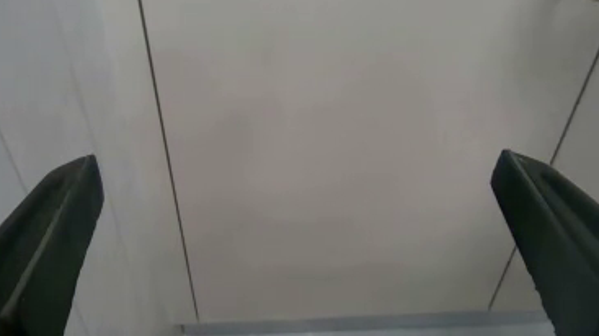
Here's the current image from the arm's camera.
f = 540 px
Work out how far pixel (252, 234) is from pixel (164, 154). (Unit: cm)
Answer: About 15.3 centimetres, straight-line.
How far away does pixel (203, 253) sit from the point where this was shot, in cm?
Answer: Approximately 63.7 centimetres.
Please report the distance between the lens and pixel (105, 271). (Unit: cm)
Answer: The depth is 40.6 centimetres.
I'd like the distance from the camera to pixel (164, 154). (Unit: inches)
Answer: Its depth is about 20.9 inches.
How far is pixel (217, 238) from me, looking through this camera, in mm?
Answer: About 624 millimetres.
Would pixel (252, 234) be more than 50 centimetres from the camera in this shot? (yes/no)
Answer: Yes.
